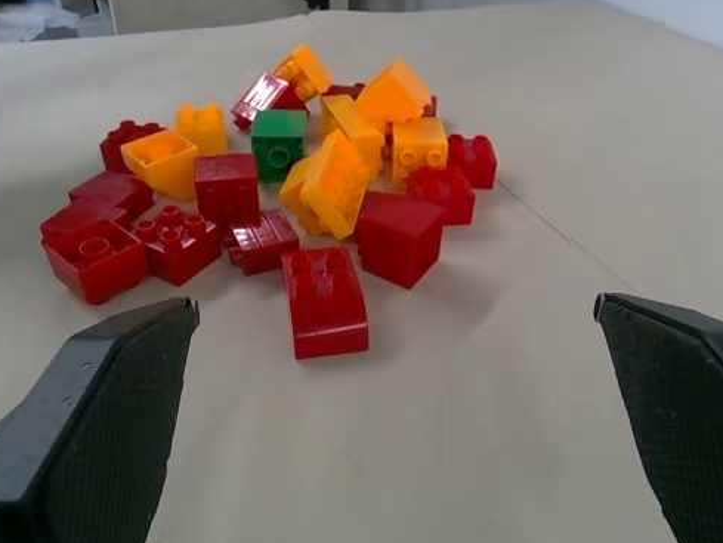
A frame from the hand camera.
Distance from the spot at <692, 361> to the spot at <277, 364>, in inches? 7.4in.
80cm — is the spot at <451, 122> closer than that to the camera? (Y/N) Y.
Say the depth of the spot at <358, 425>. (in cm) 21.6cm.
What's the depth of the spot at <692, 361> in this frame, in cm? 7.4cm.
